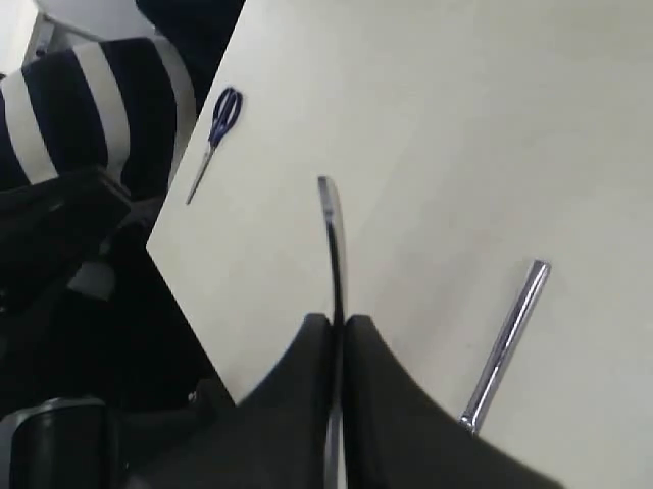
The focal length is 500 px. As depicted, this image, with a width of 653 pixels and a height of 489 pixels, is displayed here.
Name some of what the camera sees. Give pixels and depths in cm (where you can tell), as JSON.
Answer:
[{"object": "knife", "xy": [506, 342], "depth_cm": 31.0}, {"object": "fork", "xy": [333, 239]}]

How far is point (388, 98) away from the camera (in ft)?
1.419

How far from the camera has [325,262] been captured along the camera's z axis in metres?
0.450

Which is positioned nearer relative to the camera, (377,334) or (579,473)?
(377,334)

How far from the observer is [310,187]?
0.488m

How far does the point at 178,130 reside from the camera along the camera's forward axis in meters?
1.090

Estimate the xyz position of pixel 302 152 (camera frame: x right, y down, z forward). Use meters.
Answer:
(-0.023, -0.072, 0.509)

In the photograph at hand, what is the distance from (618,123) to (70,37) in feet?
8.215

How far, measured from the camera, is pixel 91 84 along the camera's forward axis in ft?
3.324

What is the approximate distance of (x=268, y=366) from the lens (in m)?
0.481

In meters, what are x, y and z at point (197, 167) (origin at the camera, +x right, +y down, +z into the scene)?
(-0.173, -0.076, 0.680)

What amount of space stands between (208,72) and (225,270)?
0.518 meters

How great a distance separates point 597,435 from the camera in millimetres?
266

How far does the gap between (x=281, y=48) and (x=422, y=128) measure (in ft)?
0.845

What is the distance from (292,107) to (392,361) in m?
0.473

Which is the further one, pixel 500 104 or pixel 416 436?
pixel 500 104

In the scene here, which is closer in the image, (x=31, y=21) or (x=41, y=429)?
(x=41, y=429)

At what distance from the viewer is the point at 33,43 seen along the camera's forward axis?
7.115 ft
